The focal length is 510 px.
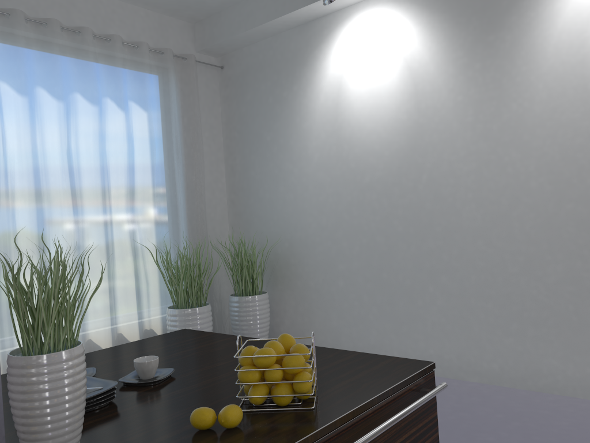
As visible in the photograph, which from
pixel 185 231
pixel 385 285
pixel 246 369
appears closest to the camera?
pixel 246 369

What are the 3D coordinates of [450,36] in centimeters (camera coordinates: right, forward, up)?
(120, 395, 143)

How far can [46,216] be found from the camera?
13.5 ft

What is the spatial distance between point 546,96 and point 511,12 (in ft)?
2.19

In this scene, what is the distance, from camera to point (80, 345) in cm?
108

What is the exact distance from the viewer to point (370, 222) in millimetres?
4486

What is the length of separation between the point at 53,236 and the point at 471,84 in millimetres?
3506

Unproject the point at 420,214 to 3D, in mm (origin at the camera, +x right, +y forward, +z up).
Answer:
(1029, 4176, 54)

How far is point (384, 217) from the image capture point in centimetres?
440

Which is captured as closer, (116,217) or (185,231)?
(116,217)

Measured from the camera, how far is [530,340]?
367cm

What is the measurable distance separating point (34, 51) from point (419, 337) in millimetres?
3904

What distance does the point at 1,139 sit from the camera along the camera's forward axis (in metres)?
3.86

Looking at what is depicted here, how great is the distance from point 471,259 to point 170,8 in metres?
3.68

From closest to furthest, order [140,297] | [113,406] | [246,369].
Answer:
[246,369], [113,406], [140,297]

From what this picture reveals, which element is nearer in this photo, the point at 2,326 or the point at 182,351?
the point at 182,351

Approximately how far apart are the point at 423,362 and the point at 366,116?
3.16 m

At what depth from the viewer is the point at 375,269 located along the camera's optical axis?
447cm

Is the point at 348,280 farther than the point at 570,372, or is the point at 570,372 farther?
the point at 348,280

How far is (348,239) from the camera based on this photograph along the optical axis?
464 cm

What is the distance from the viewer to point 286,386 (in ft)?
4.29

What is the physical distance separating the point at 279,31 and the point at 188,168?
1630 millimetres

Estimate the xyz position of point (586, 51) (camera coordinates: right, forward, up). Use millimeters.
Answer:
(1917, 3364, 1121)
